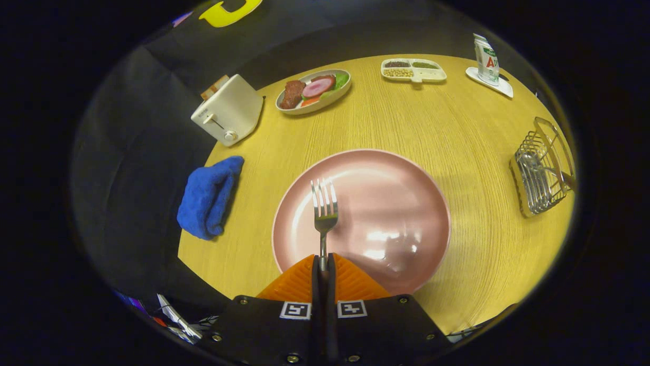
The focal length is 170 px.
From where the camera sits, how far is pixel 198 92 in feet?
1.978

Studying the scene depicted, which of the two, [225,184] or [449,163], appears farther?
[225,184]

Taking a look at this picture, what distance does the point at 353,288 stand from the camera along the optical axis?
0.086m

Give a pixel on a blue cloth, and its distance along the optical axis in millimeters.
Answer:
(209, 195), 260 millimeters

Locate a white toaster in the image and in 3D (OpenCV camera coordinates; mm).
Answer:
[229, 110], at (-215, -191, 319)

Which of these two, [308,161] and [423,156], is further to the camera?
[308,161]

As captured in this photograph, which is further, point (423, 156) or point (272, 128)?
point (272, 128)

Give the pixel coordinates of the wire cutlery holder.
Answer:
(542, 168)

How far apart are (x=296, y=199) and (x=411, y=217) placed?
0.142 meters

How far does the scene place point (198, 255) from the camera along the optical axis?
283mm

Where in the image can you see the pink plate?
[400, 203]

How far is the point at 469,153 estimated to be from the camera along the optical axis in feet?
0.560

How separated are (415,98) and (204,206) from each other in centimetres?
44.8

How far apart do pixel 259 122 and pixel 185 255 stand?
462mm

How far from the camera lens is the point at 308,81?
1.348 ft

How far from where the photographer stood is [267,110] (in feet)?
1.470

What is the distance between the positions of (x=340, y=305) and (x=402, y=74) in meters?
0.441

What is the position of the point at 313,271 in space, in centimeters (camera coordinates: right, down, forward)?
(-0.8, 7.2, 10.8)

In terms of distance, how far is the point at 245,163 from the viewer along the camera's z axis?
34.8cm

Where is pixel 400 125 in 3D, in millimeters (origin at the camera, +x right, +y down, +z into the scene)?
(118, -104, 239)

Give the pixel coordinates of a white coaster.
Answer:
[503, 87]

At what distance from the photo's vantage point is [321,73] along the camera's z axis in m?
0.399

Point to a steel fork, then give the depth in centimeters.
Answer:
(325, 205), 17.6 centimeters
